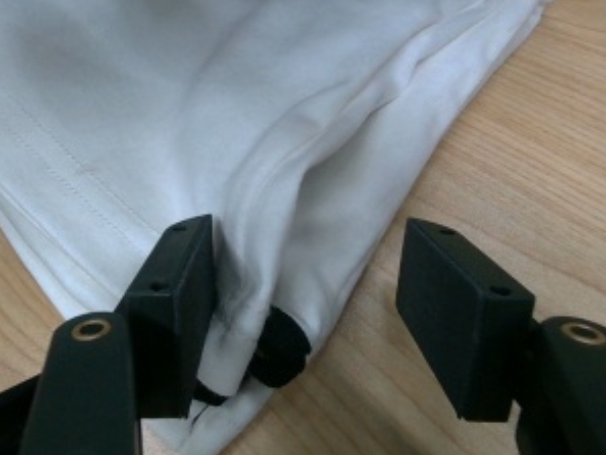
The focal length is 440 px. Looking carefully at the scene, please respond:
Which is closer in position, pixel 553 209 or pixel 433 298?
pixel 433 298

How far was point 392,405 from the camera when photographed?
10.4 centimetres

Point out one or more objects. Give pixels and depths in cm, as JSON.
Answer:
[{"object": "cloth", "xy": [223, 131], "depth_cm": 10.7}]

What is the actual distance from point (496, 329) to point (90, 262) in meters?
0.082

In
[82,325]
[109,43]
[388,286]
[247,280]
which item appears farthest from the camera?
[109,43]

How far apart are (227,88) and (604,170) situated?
0.341 ft

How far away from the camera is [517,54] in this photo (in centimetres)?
14.2

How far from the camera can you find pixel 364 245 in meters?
0.100

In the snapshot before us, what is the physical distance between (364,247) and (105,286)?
58 mm

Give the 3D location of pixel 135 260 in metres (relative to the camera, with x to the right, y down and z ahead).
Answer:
(-0.038, 0.007, 0.096)

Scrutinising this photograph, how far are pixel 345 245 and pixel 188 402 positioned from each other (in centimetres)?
4.5

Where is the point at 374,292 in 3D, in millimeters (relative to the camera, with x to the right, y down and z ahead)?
(17, 16, 108)

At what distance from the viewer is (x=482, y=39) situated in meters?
0.129

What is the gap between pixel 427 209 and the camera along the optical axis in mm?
120

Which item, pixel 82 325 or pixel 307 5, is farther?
pixel 307 5

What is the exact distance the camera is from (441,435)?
100 millimetres

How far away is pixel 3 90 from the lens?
117mm

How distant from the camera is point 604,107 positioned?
0.443 feet
